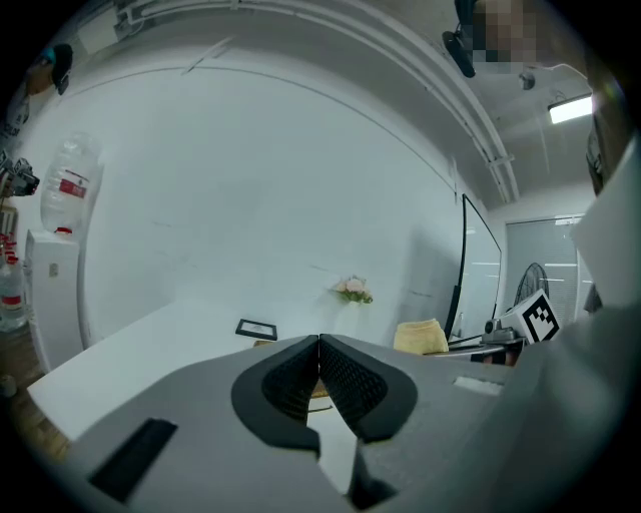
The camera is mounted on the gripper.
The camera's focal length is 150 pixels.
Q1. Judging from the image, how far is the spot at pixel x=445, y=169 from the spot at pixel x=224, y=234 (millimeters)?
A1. 2016 millimetres

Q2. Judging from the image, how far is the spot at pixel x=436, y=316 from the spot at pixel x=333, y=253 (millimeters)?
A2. 1080 millimetres

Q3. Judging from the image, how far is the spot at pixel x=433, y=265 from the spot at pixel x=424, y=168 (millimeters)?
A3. 824 millimetres

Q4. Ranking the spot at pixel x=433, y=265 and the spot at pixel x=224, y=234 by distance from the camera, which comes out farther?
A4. the spot at pixel x=433, y=265

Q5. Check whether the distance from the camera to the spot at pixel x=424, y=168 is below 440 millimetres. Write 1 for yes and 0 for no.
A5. 0

